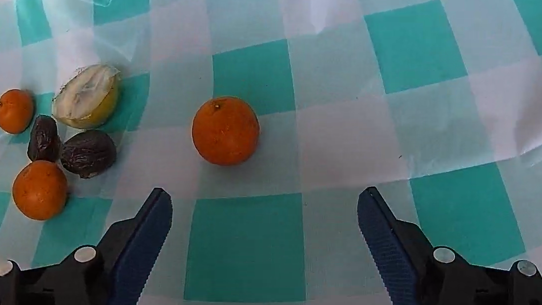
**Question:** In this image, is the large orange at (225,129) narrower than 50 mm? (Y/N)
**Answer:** Y.

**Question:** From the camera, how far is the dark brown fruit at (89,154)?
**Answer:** The camera is separated from the dark brown fruit at (89,154) by 166 mm.

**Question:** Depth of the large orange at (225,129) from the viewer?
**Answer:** The distance from the camera to the large orange at (225,129) is 157 mm.

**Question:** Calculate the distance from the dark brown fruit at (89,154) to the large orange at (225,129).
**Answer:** The distance of the dark brown fruit at (89,154) from the large orange at (225,129) is about 90 mm.

